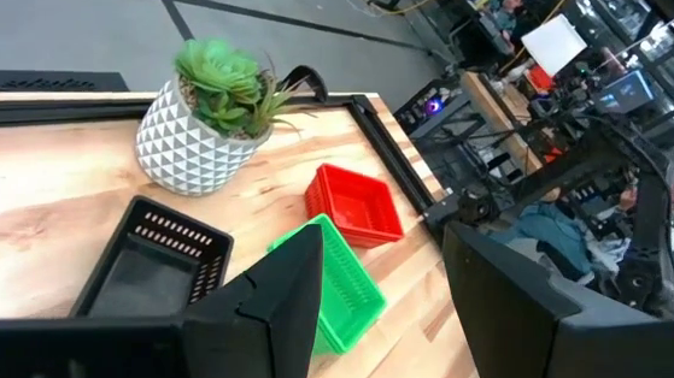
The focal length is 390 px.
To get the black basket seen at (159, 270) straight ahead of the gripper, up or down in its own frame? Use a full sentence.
For pointing at the black basket seen at (159, 270), the required vertical shift in the end effector's frame is down.
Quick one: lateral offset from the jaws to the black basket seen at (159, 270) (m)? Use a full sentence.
Compared with the fingertips, the black basket seen at (159, 270) sits off to the side by 0.216 m left.
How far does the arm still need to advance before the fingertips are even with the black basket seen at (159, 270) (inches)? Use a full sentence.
The black basket seen at (159, 270) lies ahead of the gripper tips, along the gripper axis, by 10.4 in.
